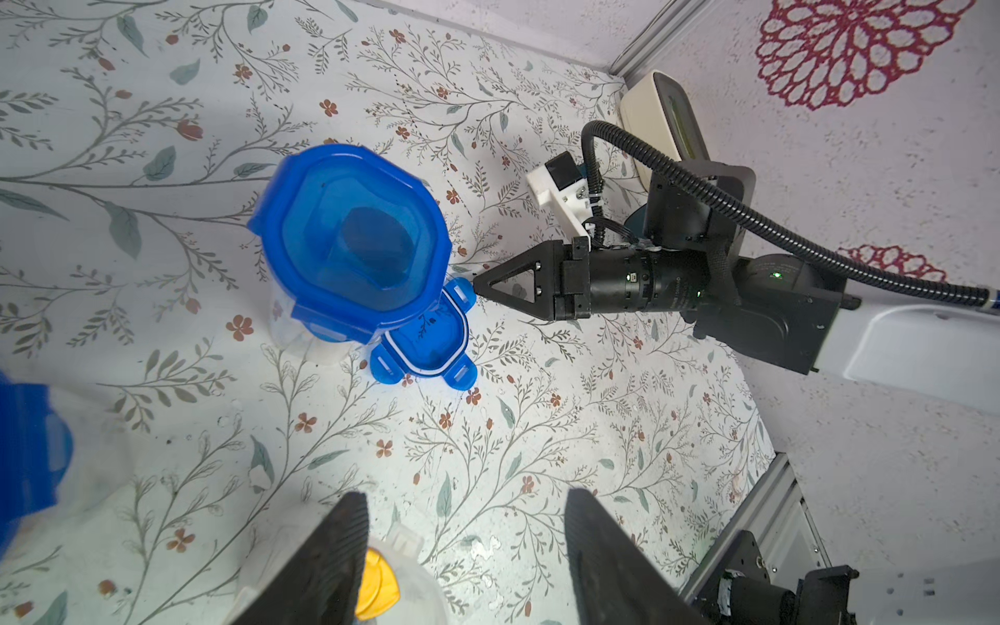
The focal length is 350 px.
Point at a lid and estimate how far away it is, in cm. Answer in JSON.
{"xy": [349, 222], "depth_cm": 16.7}
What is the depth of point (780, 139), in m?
0.56
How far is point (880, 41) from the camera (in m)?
0.47
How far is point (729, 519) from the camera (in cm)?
47.9
